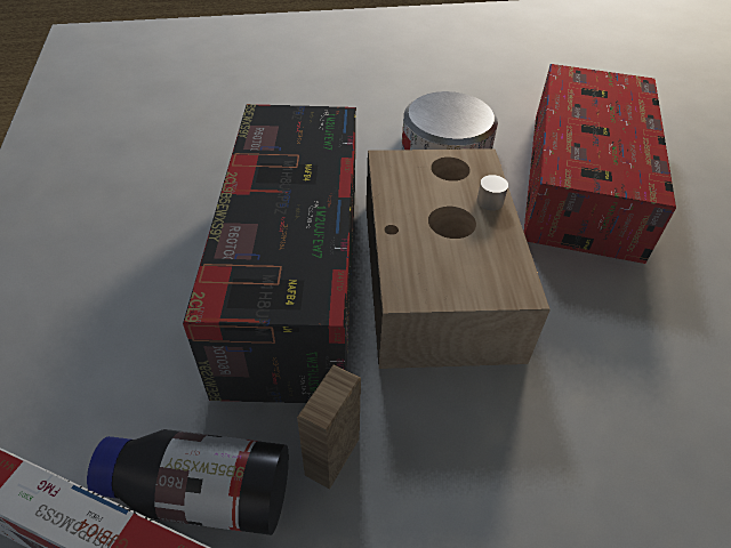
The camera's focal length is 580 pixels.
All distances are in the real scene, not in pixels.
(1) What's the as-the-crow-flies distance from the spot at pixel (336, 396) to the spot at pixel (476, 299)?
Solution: about 11 cm
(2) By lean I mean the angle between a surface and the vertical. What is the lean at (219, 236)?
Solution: about 90 degrees
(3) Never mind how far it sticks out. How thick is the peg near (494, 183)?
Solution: about 2 cm
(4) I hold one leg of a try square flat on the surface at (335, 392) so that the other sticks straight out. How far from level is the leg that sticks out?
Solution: about 90 degrees
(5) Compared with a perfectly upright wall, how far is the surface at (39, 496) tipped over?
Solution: about 90 degrees
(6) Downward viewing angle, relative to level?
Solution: about 48 degrees
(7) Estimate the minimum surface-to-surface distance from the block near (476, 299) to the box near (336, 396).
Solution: about 5 cm
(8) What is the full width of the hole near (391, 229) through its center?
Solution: about 1 cm
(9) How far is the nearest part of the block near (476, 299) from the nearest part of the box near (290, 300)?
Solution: about 1 cm
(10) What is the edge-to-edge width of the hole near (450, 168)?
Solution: about 3 cm
